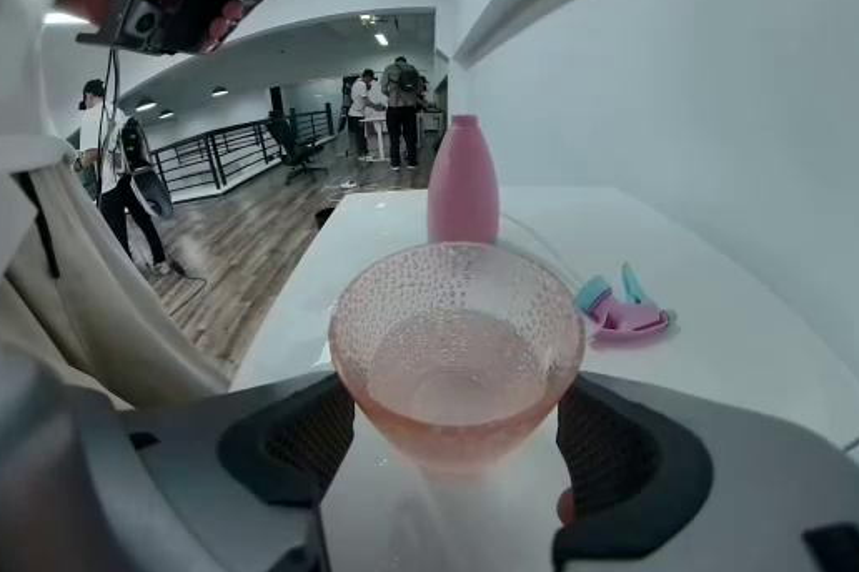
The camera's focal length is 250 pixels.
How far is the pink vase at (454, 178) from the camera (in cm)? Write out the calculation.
True size ≈ 6.5 cm
Opposite edges: (430, 178), (495, 178)
Size in the image = 495 - 430 = 65 px
Distance from the camera = focal length · true size / size in the image = 250 · 6.5 / 65 = 25.0 cm
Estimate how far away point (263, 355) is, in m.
0.167
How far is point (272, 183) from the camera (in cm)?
343.4
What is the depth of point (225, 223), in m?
2.245
